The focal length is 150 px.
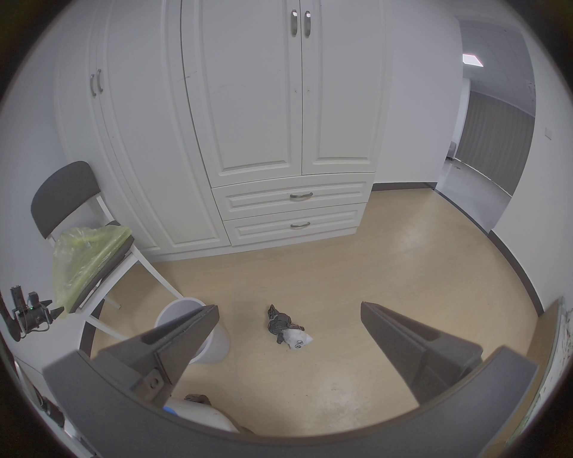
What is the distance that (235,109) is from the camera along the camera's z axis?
43.8 centimetres

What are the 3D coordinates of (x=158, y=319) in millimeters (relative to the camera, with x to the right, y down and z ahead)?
(-440, 309, 390)

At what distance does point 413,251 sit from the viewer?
2.845 feet

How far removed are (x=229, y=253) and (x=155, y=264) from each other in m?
0.552

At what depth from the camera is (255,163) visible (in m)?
0.588

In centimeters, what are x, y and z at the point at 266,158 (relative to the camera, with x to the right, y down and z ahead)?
(-8.1, -28.4, 58.2)

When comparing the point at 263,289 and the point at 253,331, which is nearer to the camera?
the point at 253,331

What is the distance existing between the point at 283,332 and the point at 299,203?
0.576m

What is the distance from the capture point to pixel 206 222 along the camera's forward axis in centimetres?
72.6

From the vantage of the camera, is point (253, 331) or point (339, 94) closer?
point (339, 94)

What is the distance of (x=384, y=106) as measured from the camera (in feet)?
1.586

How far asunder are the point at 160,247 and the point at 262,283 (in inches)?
26.05

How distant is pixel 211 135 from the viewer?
1.572 ft

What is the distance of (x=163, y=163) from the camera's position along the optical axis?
49.4 cm

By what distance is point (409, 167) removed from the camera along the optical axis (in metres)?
1.320

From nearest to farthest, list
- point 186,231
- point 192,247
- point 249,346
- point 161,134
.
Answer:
point 161,134, point 249,346, point 186,231, point 192,247

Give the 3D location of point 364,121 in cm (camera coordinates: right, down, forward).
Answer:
(32.8, -45.6, 52.8)

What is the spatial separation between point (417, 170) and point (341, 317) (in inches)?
70.77

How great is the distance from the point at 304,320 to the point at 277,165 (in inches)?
26.47

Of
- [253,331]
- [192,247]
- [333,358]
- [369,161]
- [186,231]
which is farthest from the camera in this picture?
[192,247]

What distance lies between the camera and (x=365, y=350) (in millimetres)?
495

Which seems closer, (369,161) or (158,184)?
(158,184)

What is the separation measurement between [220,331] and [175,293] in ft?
1.185
